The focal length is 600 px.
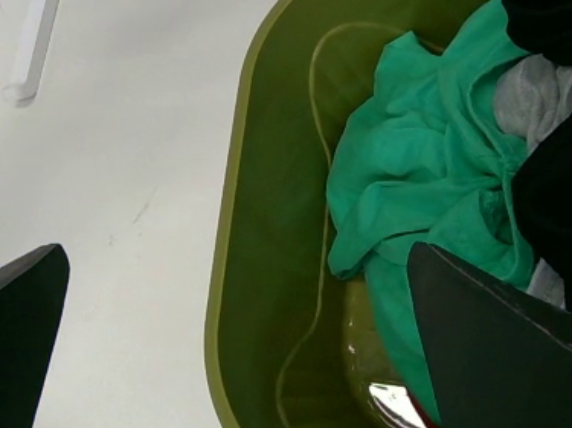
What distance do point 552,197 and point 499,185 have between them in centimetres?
5.6

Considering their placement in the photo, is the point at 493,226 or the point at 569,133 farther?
the point at 493,226

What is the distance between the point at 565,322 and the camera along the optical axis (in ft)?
0.32

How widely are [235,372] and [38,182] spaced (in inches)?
17.14

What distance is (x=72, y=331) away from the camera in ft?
1.79

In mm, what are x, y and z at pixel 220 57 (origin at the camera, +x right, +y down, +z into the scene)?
(-63, -151, 563)

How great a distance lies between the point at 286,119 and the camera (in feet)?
1.14

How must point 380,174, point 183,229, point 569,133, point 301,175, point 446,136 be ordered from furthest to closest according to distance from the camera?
point 183,229
point 301,175
point 380,174
point 446,136
point 569,133

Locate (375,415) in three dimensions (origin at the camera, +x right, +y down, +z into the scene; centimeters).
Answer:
(5.6, 12.6, 38.4)

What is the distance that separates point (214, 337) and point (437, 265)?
168 millimetres

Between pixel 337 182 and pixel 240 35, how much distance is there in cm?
26.2

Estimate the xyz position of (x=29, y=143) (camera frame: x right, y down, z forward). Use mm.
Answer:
(-292, -80, 655)

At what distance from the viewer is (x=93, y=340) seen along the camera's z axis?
20.96 inches

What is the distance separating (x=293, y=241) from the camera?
0.35 meters

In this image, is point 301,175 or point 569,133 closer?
point 569,133

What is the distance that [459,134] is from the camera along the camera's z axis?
0.29 m

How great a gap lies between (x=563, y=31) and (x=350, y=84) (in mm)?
162

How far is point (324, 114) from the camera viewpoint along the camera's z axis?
0.38 metres

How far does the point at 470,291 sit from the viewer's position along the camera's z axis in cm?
11.4

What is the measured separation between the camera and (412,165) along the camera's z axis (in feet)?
1.02

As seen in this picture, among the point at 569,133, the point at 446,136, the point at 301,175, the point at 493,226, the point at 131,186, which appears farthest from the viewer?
the point at 131,186

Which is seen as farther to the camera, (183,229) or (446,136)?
(183,229)
